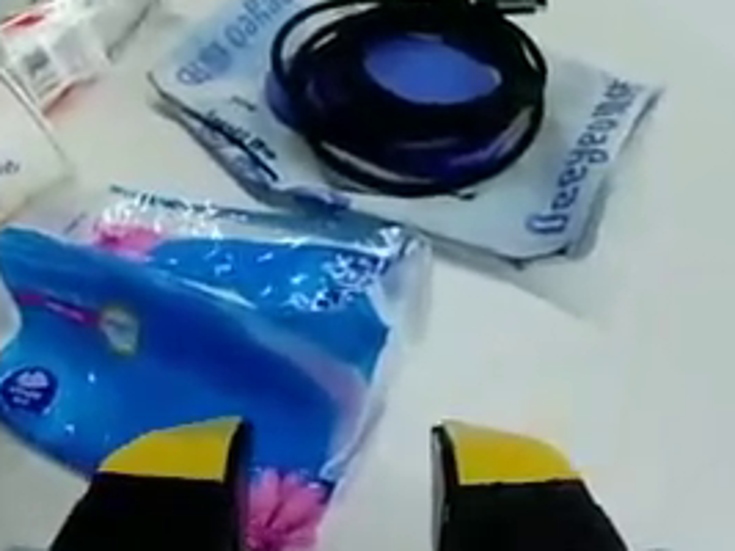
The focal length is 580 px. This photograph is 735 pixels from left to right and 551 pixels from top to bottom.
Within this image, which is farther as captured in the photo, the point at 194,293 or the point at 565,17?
the point at 565,17

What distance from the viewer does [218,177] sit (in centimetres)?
23.2

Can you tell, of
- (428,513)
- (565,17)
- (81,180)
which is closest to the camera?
(428,513)

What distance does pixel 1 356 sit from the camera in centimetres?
17.5

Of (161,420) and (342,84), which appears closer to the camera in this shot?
(161,420)

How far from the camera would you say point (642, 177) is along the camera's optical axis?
0.204 m

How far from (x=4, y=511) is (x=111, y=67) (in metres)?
0.245

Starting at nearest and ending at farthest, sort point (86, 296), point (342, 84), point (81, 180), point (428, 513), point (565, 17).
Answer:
point (428, 513)
point (86, 296)
point (342, 84)
point (81, 180)
point (565, 17)

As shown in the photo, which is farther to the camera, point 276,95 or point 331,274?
point 276,95

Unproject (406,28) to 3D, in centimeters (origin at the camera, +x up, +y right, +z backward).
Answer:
(11.2, 1.9, -24.8)

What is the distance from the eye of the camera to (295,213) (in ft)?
0.697

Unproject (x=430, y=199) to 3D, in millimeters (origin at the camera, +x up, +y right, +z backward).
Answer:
(26, 22, -202)

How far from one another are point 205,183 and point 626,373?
17.4cm

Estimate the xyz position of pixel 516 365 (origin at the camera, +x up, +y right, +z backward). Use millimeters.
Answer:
(-28, 44, -169)

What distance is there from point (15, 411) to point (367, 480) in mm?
116

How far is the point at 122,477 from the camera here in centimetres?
9.1

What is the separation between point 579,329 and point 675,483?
58 mm

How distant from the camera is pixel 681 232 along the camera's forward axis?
0.613 ft

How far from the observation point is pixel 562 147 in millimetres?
202

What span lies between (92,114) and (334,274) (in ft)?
0.600

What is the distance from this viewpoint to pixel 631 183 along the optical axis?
20.3 centimetres

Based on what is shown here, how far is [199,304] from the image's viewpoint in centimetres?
15.7

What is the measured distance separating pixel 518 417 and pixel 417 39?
0.171 meters
